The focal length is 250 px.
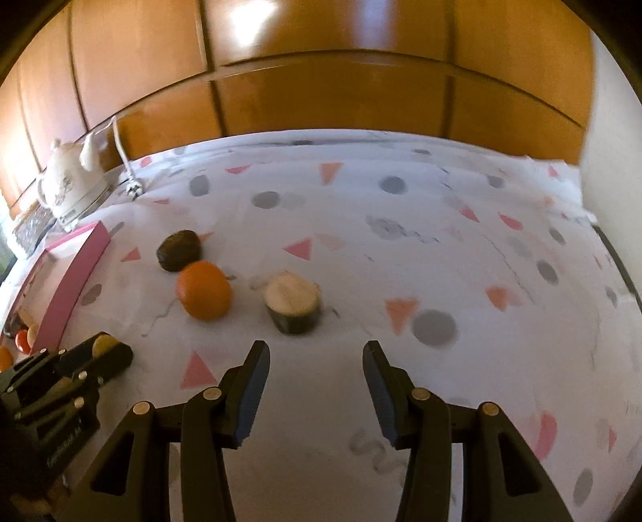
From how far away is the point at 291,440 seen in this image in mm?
107

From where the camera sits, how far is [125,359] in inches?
5.12

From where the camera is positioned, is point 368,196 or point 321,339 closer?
point 321,339

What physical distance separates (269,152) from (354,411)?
348 mm

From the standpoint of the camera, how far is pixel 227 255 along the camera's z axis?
0.201m

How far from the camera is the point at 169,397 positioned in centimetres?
12.0

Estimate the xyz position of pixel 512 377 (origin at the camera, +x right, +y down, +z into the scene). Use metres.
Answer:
(0.127, 0.063, 0.113)

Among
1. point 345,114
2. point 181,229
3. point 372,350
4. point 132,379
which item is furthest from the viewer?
point 345,114

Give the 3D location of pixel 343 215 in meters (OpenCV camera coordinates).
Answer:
(0.026, -0.062, 0.229)

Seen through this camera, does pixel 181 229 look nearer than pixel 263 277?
No

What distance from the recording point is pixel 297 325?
5.58 inches

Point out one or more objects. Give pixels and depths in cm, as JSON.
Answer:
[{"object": "orange", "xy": [205, 290], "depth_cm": 14.2}]

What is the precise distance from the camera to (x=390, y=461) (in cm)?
9.5

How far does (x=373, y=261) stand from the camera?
18.8 cm

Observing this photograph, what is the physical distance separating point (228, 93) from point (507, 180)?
445 mm

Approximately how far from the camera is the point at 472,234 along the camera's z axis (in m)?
0.204

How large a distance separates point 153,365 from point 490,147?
0.556m

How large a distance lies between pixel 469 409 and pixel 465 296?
113mm
